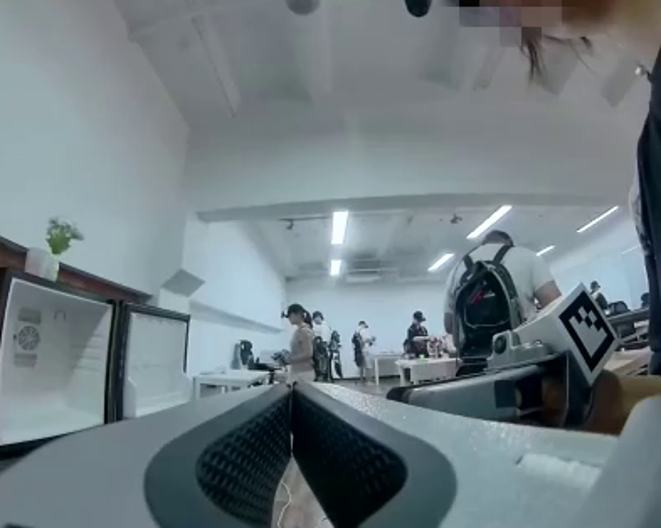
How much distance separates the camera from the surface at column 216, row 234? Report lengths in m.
2.86
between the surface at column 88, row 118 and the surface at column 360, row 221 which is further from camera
surface at column 360, row 221
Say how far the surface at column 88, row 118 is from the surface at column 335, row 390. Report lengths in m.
1.82
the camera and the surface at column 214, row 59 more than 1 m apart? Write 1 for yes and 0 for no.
1
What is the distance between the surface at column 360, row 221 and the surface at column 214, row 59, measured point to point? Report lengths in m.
3.12
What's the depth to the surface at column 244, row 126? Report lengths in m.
2.14
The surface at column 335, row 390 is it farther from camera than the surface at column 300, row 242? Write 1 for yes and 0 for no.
0
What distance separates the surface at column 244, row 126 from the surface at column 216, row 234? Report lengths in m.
1.34
